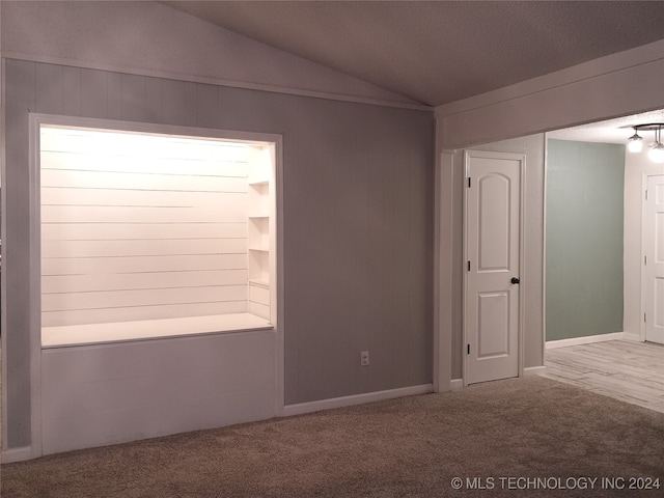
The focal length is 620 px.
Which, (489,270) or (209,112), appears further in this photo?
(489,270)

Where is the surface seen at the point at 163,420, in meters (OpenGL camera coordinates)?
(-1.10, -1.12, -4.02)

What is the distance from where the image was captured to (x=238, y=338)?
4266mm

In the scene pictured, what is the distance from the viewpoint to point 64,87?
12.1 feet

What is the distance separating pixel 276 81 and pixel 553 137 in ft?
12.0

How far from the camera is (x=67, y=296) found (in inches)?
170

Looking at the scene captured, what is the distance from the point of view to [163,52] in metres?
3.96

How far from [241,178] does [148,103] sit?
121 centimetres

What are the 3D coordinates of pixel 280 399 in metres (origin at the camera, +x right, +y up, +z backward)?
(-0.37, -1.09, -4.43)

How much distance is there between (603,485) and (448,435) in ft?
3.35

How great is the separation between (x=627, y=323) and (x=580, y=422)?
368 cm

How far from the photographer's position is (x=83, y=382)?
12.4 feet

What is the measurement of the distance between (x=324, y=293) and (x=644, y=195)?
4612mm

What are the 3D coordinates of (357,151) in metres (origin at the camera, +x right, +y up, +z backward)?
(0.19, 0.74, -4.71)

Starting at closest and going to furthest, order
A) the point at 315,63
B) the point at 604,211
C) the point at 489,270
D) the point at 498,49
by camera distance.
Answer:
the point at 498,49 → the point at 315,63 → the point at 489,270 → the point at 604,211

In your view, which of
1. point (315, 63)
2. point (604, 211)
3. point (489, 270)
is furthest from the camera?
point (604, 211)

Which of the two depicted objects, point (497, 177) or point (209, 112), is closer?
point (209, 112)

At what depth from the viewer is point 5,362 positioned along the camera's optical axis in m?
3.56

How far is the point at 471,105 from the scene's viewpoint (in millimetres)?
4652

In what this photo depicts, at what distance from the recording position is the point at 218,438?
3.98 metres

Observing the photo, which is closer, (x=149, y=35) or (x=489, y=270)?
(x=149, y=35)

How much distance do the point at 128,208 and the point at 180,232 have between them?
43cm

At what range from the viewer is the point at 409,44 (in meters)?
3.82
